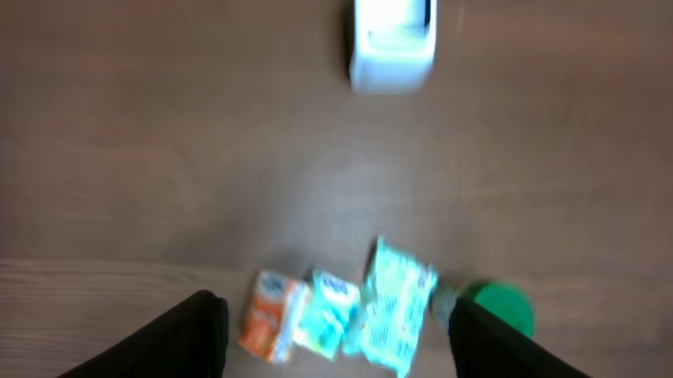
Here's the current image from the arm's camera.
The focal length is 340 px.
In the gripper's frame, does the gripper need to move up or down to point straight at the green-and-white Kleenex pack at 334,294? Down.
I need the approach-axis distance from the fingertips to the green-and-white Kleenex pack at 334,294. 18.8 centimetres.
